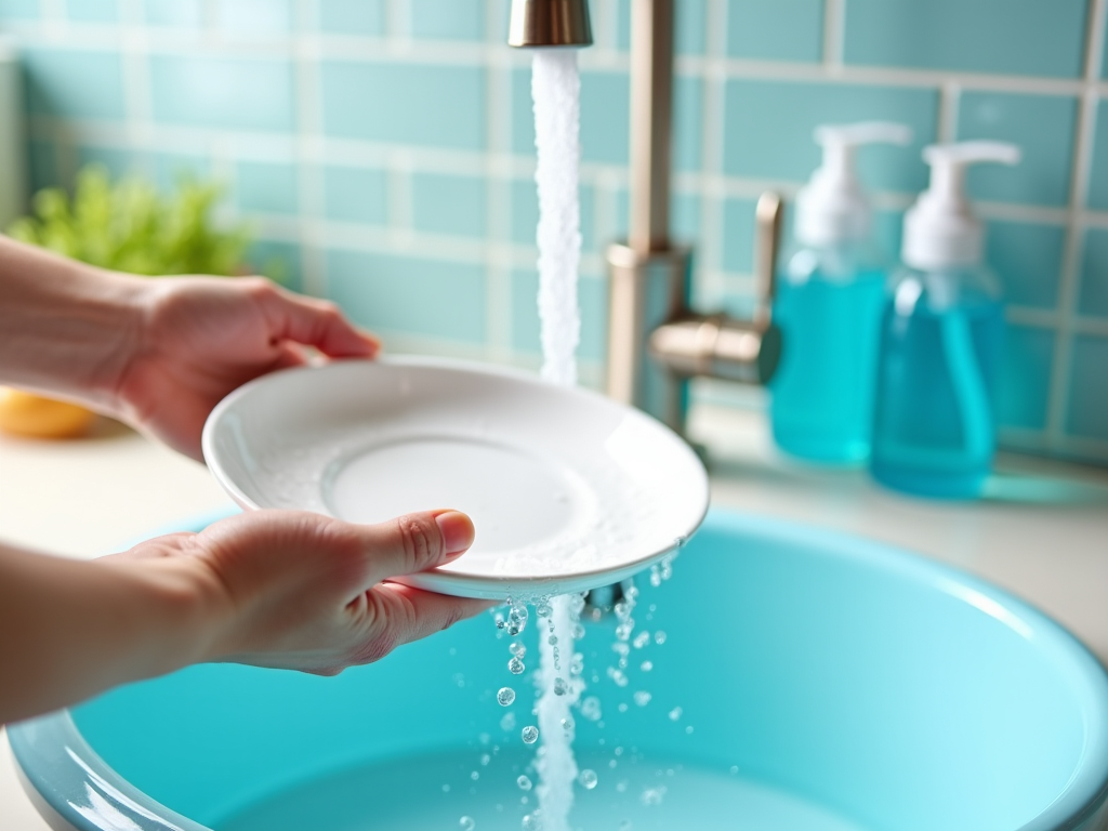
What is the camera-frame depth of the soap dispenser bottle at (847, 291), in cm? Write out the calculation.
Edge pixels: (854, 124), (811, 461)
Physical size parallel to the image plane ≈ 22.7 cm
Size in the image = √((854 − 811)² + (461 − 124)²) = 340 px
Focal length ≈ 1330 px
Distance from the camera = focal length × physical size / size in the image = 1330 × 22.7 / 340 = 88.8 cm
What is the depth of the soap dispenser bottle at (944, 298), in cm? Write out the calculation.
Edge pixels: (962, 141), (930, 496)
Physical size parallel to the image plane ≈ 21.9 cm
Size in the image = √((962 − 930)² + (496 − 141)²) = 356 px
Distance from the camera = focal length × physical size / size in the image = 1330 × 21.9 / 356 = 81.8 cm
